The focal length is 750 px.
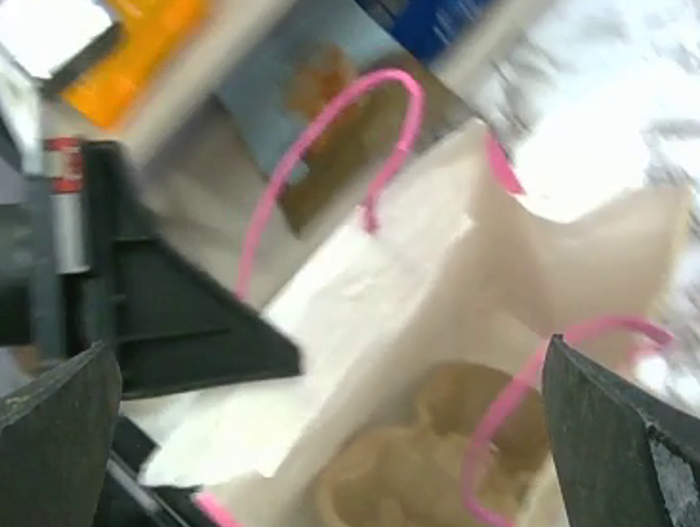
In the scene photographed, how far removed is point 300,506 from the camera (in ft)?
1.12

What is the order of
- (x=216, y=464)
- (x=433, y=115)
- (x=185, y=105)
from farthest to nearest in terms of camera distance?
(x=433, y=115), (x=185, y=105), (x=216, y=464)

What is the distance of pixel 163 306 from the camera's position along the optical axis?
300 mm

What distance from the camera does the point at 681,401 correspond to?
0.50m

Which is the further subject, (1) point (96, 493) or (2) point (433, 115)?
(2) point (433, 115)

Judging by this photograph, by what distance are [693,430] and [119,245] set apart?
0.784ft

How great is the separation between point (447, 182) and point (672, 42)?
43.0cm

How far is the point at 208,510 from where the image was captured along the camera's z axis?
0.31 m

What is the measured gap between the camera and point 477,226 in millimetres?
342

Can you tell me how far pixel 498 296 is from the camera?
0.38 meters

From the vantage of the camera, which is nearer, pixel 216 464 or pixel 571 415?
pixel 571 415

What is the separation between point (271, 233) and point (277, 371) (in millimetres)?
406

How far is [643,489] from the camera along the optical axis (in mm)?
96

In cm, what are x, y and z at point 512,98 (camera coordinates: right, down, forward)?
(15.3, -15.5, 70.3)

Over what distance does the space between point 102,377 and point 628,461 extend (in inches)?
3.68

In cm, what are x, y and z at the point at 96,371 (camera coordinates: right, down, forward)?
(-4.7, 2.0, 13.9)

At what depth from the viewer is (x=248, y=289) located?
0.69m
